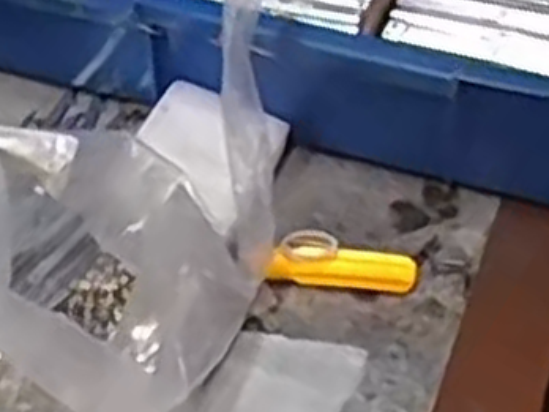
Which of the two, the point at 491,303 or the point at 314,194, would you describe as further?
the point at 314,194

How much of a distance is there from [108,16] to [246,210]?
5.29 inches

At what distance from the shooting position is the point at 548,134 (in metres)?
0.47

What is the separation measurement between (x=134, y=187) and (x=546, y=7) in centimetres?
20.8

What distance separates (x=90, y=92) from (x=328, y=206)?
14.1 cm

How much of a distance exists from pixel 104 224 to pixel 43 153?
4.7 centimetres

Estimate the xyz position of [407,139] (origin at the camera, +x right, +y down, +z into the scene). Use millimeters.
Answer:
(60, -30, 496)

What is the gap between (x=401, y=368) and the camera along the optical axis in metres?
0.44

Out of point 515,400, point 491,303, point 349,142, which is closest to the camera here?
point 515,400

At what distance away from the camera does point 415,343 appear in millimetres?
451

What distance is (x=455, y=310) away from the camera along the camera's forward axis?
464 millimetres

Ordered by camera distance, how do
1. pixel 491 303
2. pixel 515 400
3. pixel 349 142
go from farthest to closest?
pixel 349 142
pixel 491 303
pixel 515 400

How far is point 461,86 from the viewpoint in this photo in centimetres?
45.4

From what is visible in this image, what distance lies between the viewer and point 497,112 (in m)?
0.46

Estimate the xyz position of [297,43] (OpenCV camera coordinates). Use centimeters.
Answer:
(1.0, -7.0, 47.7)

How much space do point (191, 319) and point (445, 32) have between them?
178mm

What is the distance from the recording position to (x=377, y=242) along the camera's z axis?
493mm

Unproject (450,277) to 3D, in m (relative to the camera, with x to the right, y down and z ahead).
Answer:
(0.075, 0.030, 0.475)

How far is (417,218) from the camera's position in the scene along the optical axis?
1.657 feet

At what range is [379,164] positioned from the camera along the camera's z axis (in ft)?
1.71

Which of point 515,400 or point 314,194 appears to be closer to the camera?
point 515,400

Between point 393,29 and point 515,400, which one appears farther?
point 393,29
